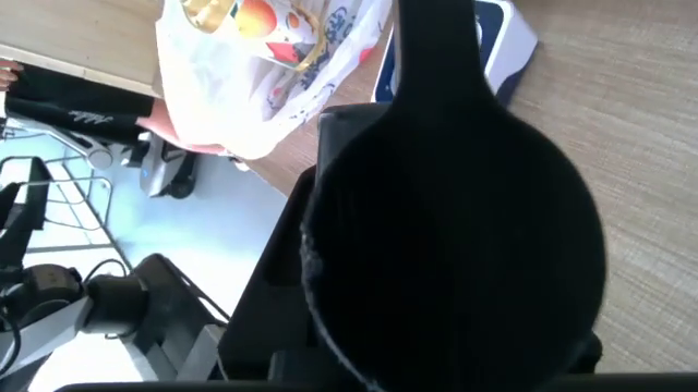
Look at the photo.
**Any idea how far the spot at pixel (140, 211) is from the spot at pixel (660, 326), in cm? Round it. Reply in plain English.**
Taking depth into account, the spot at pixel (140, 211) and the spot at pixel (660, 326) are 273 centimeters apart.

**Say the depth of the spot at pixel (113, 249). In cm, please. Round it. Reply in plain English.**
The spot at pixel (113, 249) lies at roughly 267 centimeters from the camera.

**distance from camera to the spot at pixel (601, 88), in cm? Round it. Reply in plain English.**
The distance between the lens and the spot at pixel (601, 88) is 25 centimeters.

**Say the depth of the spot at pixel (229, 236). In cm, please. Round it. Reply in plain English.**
The camera sees the spot at pixel (229, 236) at a depth of 176 centimeters.

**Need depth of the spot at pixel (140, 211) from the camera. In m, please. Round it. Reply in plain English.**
Looking through the camera, the spot at pixel (140, 211) is about 2.41 meters away.

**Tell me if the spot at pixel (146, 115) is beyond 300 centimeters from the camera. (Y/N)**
N

